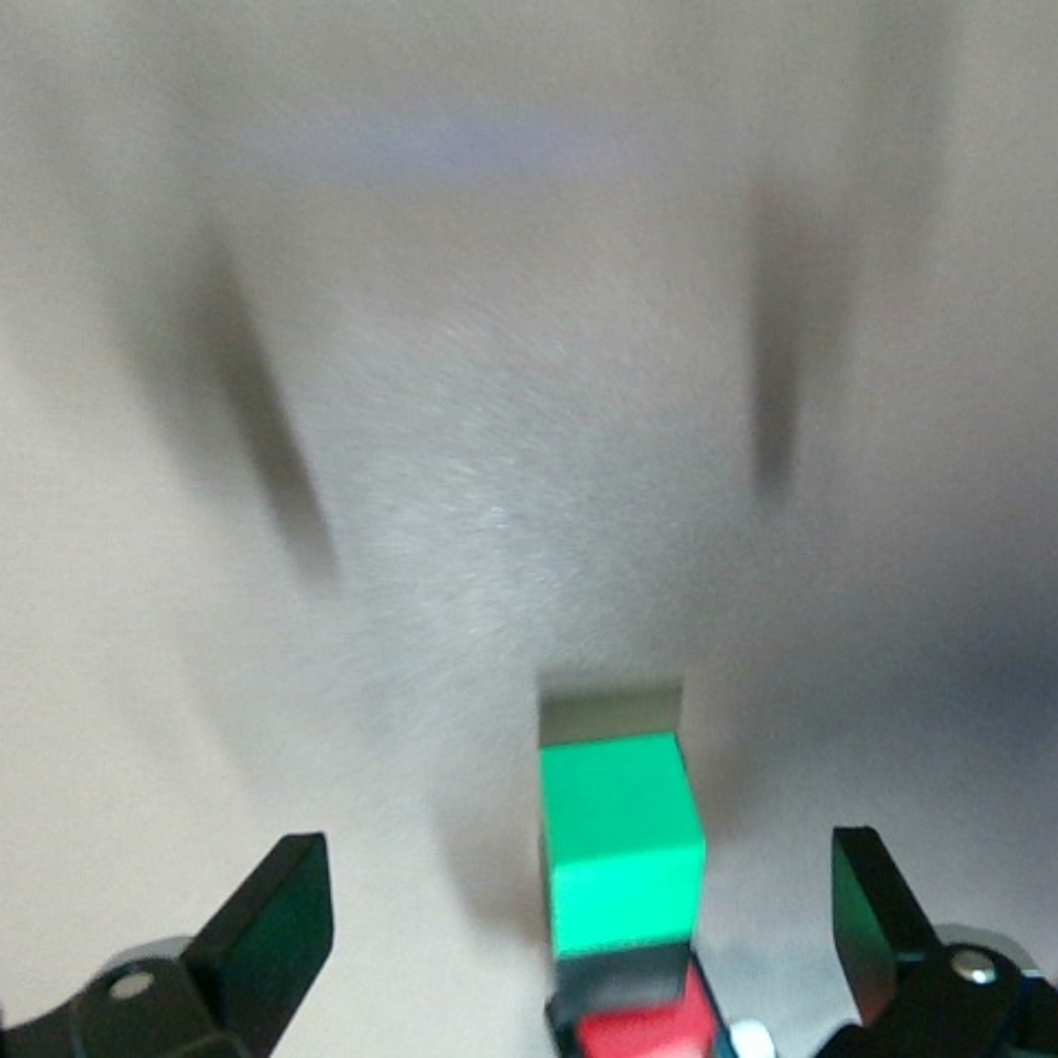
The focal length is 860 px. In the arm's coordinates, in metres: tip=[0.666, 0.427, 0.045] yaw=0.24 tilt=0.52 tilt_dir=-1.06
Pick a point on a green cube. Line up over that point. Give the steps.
Green cube: at (624, 847)
Going straight down, the gripper lands at: (559, 669)
Gap right in the picture ≈ 0.010 m
Gap up in the picture ≈ -0.027 m
Picture right, in the arm's axes = (cos(yaw), sin(yaw)) = (cos(0.24), sin(0.24)) = (0.971, 0.238)
Picture up, in the arm's axes = (-sin(yaw), cos(yaw)) = (-0.238, 0.971)
Move = gap right · picture right + gap up · picture up = 0.010 · (0.971, 0.238) + (-0.027) · (-0.238, 0.971) = (0.016, -0.024) m
Goal = tip + move = (0.666, 0.427) + (0.016, -0.024) = (0.682, 0.403) m
Length of the move = √(0.016² + (-0.024)²) = 0.029 m
Already lined up (within 0.02 m)? 0.029 ≥ 0.02, so no
